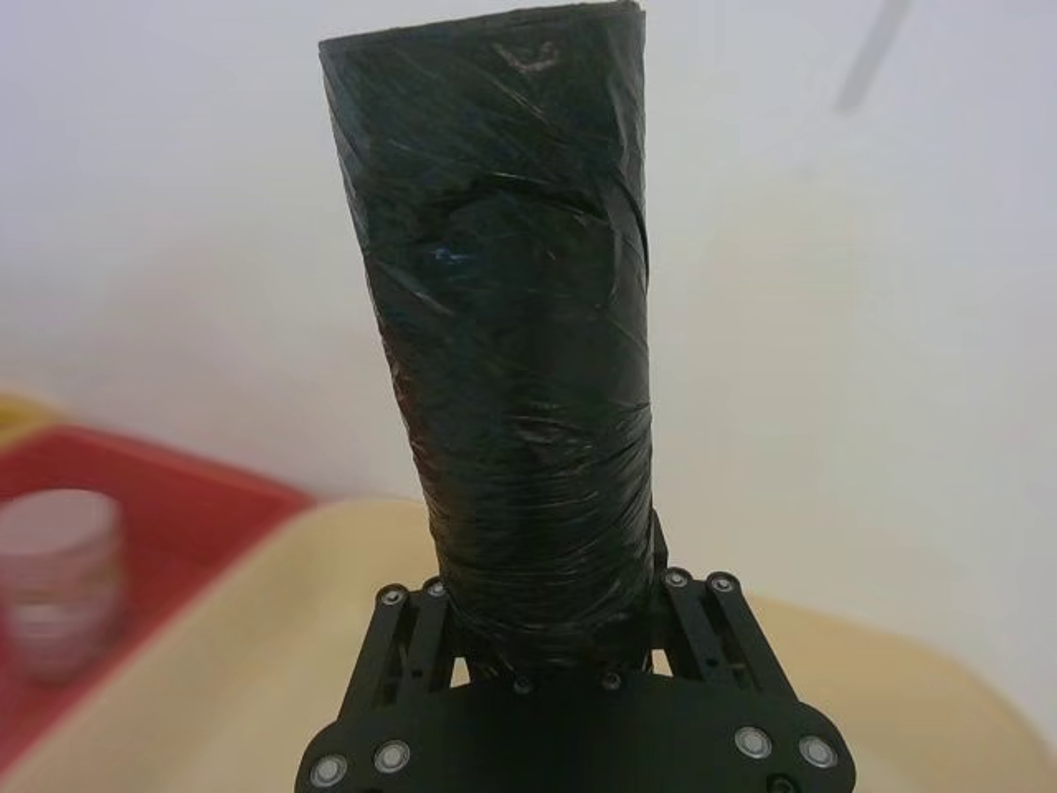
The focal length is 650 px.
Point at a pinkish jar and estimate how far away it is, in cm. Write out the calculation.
Pixel: (58, 579)
Opposite edges: (62, 489), (62, 683)
Apparent size = 683 - 489 = 194 px
Real size ≈ 9.0 cm
Depth = focal length × real size / apparent size = 650 × 9.0 / 194 = 30.2 cm
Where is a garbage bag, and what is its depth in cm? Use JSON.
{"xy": [512, 364], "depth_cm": 9.7}
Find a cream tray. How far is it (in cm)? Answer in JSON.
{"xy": [248, 660], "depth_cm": 29.9}
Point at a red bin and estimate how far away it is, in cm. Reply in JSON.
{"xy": [167, 494], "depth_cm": 37.3}
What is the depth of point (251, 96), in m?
0.30
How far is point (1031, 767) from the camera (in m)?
0.29
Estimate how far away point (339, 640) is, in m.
0.35
